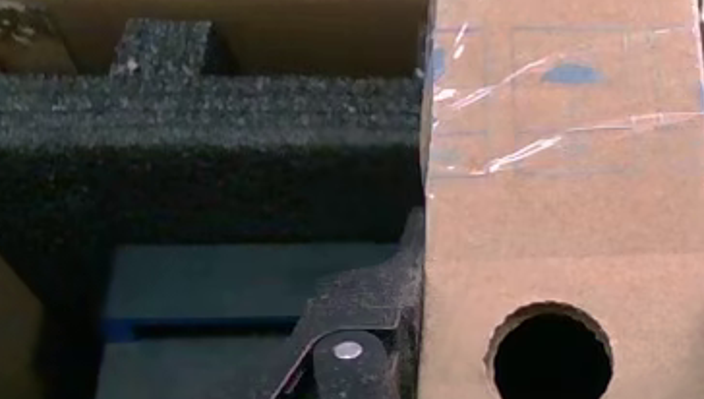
What's nearer the camera in this picture, the surface at [323, 61] or the surface at [596, 198]? Format: JSON Answer: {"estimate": "surface at [596, 198]"}
what's the real distance the surface at [117, 140] to the surface at [521, 92]
(in mm) Format: JSON Answer: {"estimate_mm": 283}
how far apart the surface at [544, 289] and the surface at [596, 198]
(in mm) Format: JSON Answer: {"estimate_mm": 19}
